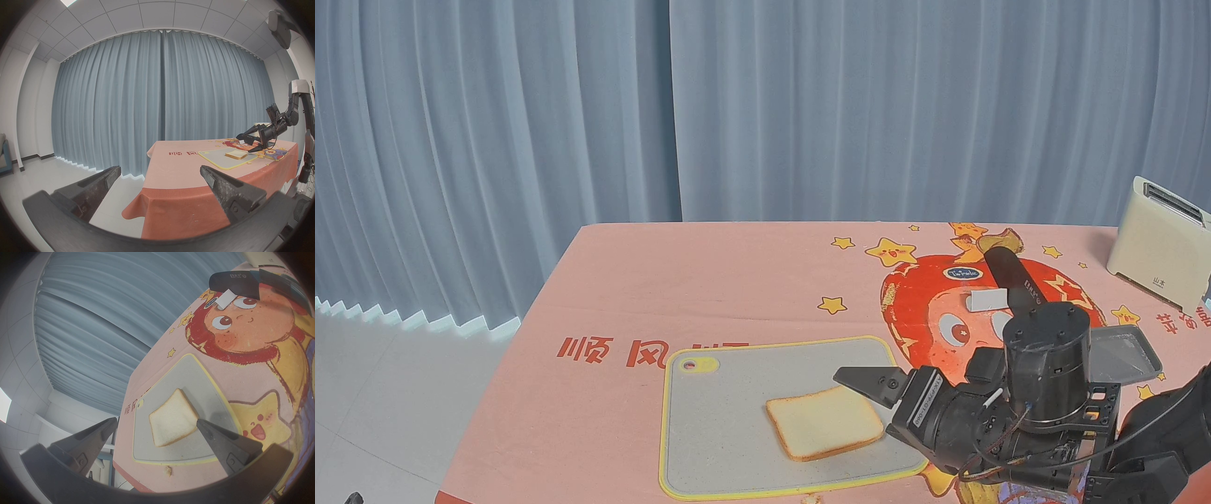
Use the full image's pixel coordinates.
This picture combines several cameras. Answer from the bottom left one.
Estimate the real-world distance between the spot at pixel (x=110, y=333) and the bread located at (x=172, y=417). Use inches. 40.9 in
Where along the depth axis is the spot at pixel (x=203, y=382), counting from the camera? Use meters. 0.124 m
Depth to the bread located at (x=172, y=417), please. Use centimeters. 13.2 cm
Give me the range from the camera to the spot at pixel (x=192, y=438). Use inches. 3.8 in
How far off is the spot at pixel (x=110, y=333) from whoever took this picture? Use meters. 0.811 m
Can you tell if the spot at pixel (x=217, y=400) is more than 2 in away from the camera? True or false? true
